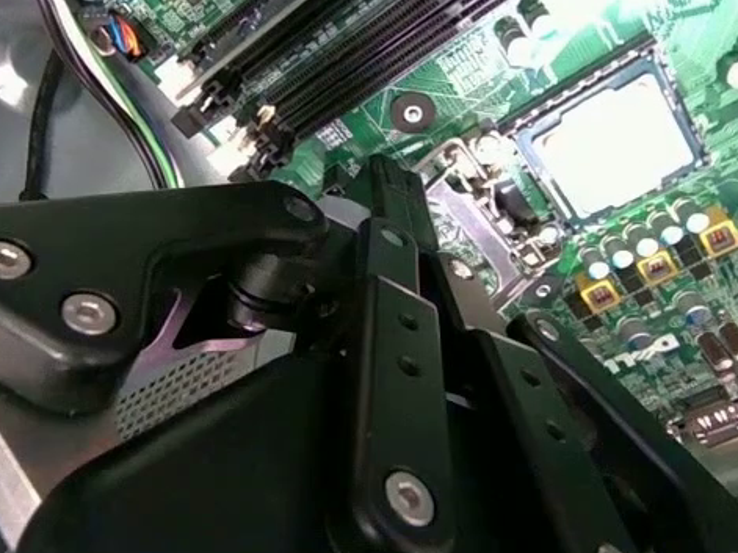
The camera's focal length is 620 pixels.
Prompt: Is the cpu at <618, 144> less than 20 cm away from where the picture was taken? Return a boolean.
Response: True

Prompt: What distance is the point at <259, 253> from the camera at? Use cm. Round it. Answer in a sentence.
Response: The distance from the camera to the point at <259, 253> is 10 cm.

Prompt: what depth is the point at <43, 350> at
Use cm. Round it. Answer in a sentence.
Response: The point at <43, 350> is at a depth of 7 cm.

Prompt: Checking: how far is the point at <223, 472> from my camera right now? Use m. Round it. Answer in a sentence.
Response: From the lens, the point at <223, 472> is about 0.07 m away.

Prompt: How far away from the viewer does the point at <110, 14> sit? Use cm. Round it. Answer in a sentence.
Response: The z-distance from the camera to the point at <110, 14> is 13 cm.

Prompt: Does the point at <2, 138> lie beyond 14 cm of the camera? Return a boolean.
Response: True

